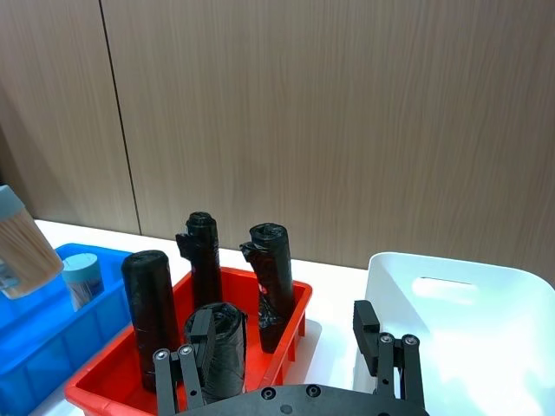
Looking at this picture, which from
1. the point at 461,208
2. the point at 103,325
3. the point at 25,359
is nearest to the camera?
the point at 25,359

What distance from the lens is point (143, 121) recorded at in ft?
2.158

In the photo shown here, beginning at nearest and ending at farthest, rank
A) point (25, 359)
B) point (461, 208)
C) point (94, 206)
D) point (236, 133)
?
point (25, 359) → point (461, 208) → point (236, 133) → point (94, 206)

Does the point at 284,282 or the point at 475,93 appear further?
the point at 475,93

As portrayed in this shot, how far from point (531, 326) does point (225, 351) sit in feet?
1.193

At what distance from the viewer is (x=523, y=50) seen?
44.4 centimetres

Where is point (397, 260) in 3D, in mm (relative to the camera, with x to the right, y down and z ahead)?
(157, 67, 439)

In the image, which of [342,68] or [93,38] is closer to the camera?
[342,68]

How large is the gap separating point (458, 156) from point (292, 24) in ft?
1.054

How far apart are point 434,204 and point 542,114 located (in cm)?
18.4

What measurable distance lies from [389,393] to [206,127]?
57.3 cm

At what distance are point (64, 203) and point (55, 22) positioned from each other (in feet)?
1.256

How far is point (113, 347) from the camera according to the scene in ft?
1.149

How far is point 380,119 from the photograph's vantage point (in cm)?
52.7

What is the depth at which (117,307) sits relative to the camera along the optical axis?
0.466 meters

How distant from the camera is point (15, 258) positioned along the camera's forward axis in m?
0.263

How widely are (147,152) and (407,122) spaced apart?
0.483 m

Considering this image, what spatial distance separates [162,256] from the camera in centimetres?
34.0

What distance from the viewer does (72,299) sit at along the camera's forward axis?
496 millimetres

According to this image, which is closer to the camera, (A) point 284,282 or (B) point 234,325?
(B) point 234,325

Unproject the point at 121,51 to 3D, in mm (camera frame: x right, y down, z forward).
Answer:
(-282, -287, 619)

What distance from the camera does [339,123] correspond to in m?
0.549

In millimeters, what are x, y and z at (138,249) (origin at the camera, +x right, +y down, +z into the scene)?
(-285, 84, 704)
